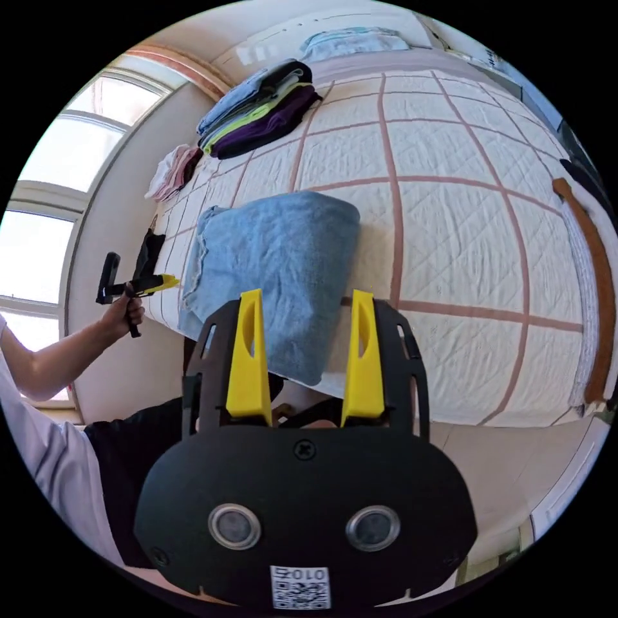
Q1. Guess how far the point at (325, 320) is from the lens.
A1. Somewhere near 8.3 in.

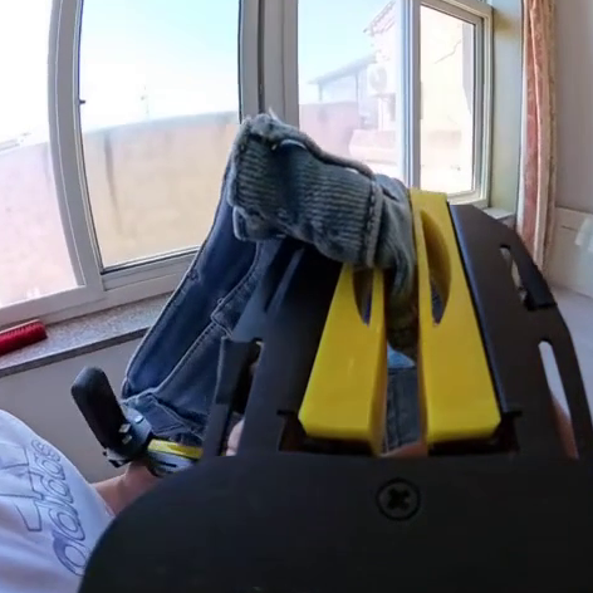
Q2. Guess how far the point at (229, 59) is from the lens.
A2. Somewhere near 52.1 in.

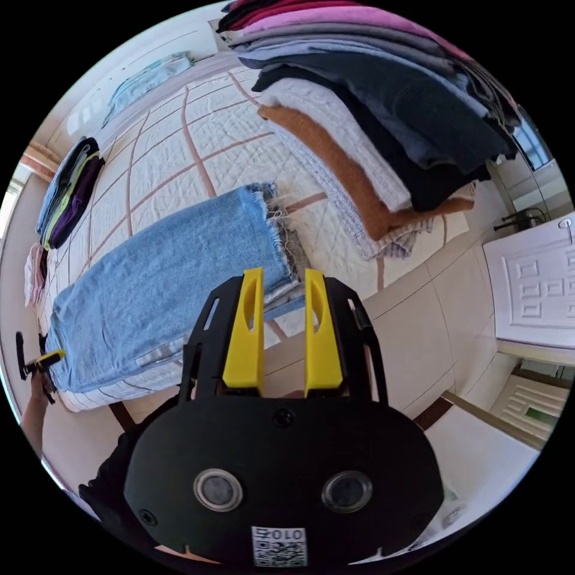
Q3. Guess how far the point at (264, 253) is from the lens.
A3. Somewhere near 9.0 in.

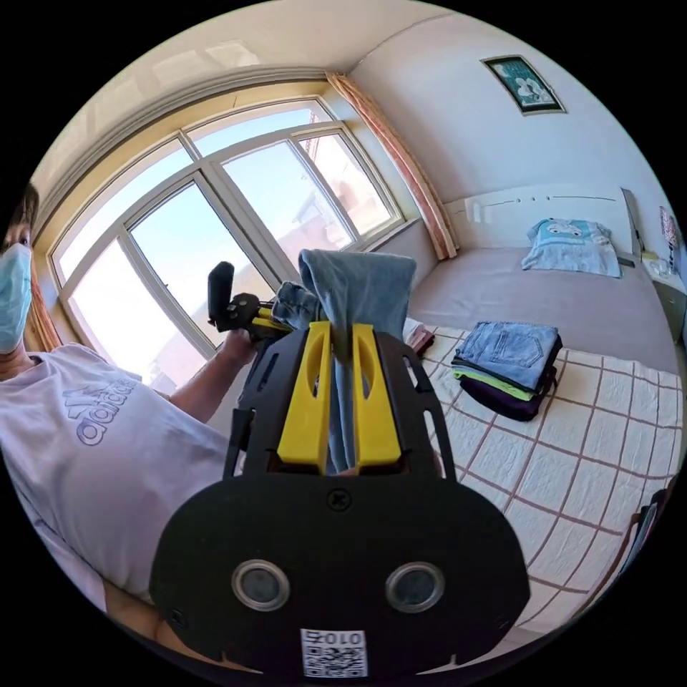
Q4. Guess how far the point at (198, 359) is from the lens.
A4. Somewhere near 54.1 in.

